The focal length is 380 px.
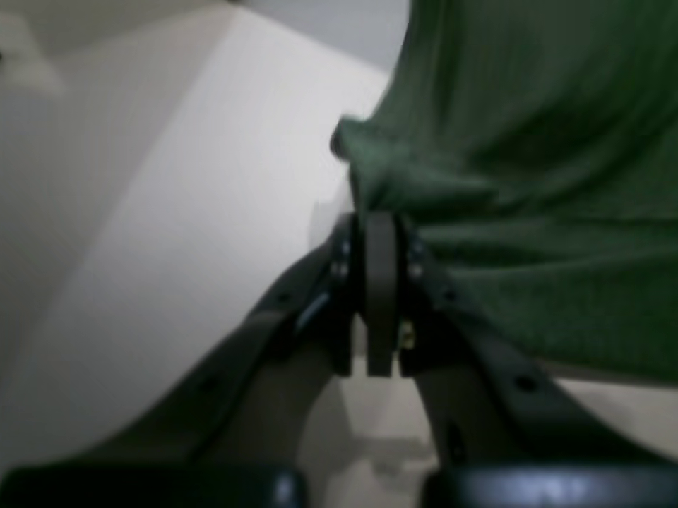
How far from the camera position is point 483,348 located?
6.5cm

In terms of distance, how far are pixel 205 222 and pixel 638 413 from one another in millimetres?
312

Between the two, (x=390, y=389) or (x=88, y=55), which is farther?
(x=88, y=55)

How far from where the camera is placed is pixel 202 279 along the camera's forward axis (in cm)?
29.4

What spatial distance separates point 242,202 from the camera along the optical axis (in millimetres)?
293

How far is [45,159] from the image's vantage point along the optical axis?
35.3 centimetres

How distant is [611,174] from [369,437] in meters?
0.23

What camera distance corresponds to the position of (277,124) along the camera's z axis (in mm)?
293

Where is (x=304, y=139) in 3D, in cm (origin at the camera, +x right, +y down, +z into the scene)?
(-2.5, -8.4, 28.6)

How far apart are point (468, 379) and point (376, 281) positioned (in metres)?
0.04

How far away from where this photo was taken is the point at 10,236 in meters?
0.35

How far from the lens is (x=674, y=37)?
9.05 inches

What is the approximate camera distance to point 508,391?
56mm

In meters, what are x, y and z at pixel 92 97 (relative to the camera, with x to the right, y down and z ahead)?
(-0.211, -0.134, 0.347)

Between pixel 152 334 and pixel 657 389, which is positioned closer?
pixel 657 389

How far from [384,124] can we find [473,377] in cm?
22.8

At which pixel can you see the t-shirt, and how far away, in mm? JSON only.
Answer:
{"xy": [546, 212], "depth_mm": 235}
